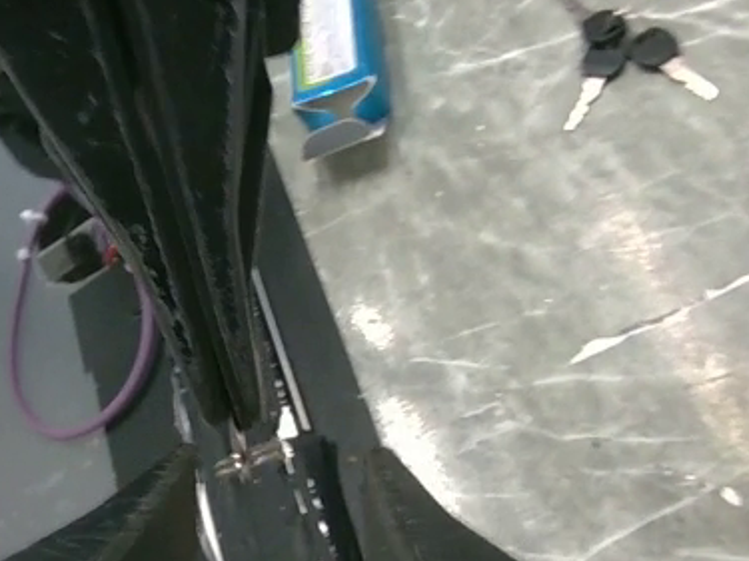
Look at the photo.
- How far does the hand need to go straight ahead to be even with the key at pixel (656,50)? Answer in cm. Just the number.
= 30.3
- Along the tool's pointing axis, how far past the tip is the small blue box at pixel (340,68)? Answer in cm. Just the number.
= 33.7
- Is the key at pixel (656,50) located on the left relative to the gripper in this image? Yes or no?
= No
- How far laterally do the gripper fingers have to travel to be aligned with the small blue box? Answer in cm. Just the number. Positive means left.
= -2.1
